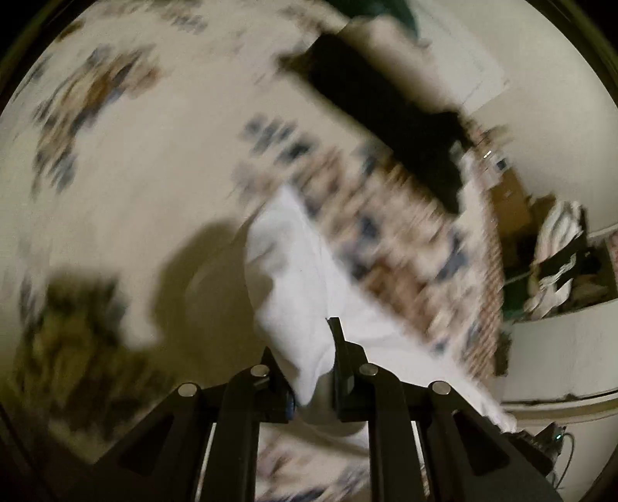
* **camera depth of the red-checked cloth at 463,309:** not in view
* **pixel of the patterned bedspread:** 128,185
